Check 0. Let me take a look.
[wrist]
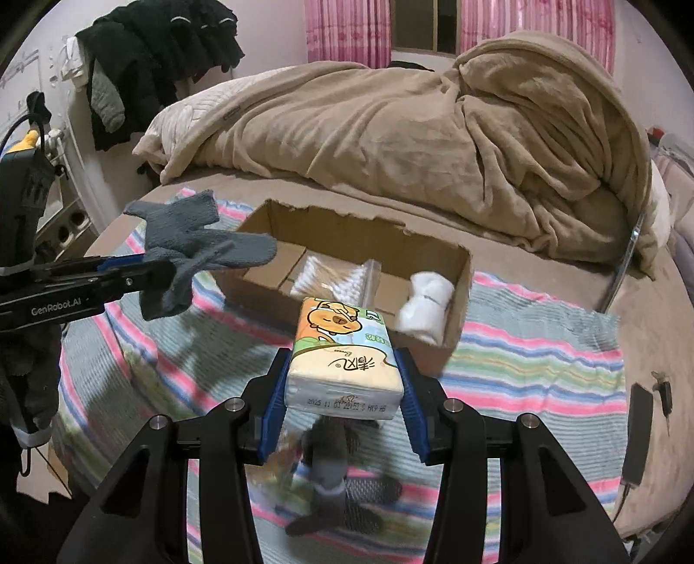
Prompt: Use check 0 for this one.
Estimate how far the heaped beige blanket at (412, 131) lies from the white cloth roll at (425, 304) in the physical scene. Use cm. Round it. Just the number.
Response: 30

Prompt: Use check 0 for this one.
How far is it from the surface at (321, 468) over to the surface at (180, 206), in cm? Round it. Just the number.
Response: 21

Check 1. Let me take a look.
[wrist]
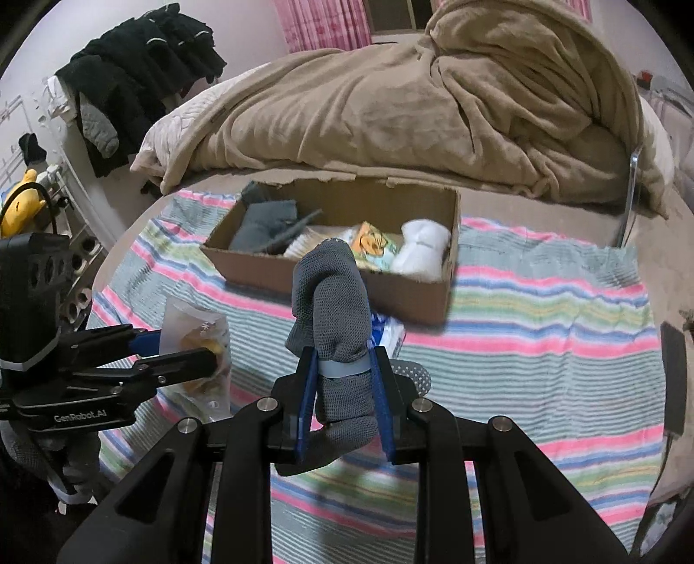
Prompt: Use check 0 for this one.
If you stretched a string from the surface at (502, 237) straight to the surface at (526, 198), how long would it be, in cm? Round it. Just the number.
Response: 8

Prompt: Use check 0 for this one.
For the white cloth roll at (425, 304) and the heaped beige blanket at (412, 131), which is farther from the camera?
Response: heaped beige blanket

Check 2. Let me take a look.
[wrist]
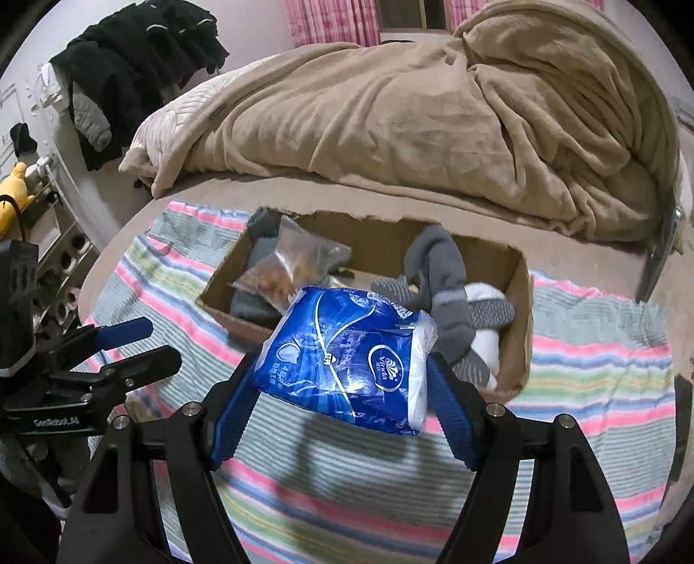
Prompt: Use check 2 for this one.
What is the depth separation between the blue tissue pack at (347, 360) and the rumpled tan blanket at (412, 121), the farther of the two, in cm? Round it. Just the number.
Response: 21

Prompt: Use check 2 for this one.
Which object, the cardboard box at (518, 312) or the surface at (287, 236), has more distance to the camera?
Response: surface at (287, 236)

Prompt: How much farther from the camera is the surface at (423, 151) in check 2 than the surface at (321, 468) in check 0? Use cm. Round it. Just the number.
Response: 16

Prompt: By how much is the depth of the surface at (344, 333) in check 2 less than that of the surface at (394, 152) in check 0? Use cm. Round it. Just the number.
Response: 29

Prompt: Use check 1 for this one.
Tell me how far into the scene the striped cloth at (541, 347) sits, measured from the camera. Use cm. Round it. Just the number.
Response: 17

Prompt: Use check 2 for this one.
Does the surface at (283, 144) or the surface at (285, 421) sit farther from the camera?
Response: surface at (283, 144)

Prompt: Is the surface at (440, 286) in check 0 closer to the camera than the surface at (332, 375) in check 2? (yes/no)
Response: no

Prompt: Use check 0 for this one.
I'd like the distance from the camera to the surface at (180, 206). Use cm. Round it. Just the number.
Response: 16

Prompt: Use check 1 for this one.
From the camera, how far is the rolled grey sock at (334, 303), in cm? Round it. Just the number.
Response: 12

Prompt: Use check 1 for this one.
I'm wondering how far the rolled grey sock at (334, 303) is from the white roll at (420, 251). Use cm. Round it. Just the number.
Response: 13

